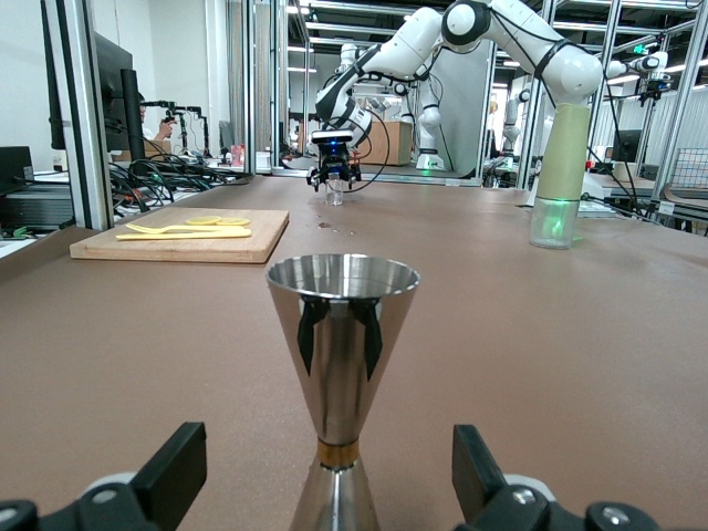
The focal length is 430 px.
### How far is point column 175, row 290 from where the picture was taken in centimetres?
About 44.1 cm.

### Please give distance of point column 674, row 360 from point column 175, row 290. Use centimetres.
Around 45.8 cm, point to point.

### Guess how far point column 458, row 407 is from the lens. Use centimetres.
The camera is 26.6 cm from point column 458, row 407.

### What's the range from the camera to point column 553, row 351 in centimetres?
Close to 34.8 cm.

### Point column 397, row 243 or point column 316, row 467: which one is nearer the camera?
Point column 316, row 467 is closest.

### How far from the camera would you say point column 665, row 212 is in centimetres?
Looks like 183.0 cm.

### How far is point column 458, row 407 from point column 397, row 243 in centimetres?
45.6 cm

### What depth would a depth sensor at the camera report for point column 674, row 360 in centimetres?
Its depth is about 34.3 cm.

